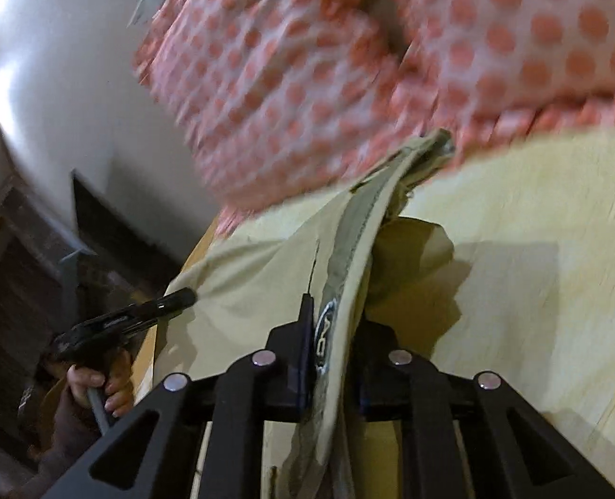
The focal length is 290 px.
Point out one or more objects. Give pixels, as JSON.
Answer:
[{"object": "white wall", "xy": [64, 64]}, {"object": "pants", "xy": [249, 291]}]

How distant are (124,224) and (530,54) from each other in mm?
1081

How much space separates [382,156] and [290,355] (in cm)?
27.5

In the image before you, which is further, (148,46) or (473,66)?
(148,46)

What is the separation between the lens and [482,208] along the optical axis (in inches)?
7.66

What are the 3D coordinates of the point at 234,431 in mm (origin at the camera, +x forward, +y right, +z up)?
(55, -17, -41)

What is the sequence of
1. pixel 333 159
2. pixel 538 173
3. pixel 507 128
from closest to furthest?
pixel 538 173, pixel 507 128, pixel 333 159

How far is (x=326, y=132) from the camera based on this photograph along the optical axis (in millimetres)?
340

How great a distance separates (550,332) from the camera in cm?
11.1

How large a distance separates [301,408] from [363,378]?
19mm

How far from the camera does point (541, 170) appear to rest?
166 millimetres

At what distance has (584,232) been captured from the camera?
0.119 metres

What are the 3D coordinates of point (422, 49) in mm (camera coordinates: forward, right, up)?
(240, 120, 216)

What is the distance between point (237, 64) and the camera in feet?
1.099

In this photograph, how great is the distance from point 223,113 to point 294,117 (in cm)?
13.2

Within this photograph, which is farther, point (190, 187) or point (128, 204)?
point (128, 204)

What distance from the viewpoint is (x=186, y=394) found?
0.067m

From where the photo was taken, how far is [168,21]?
36.8cm
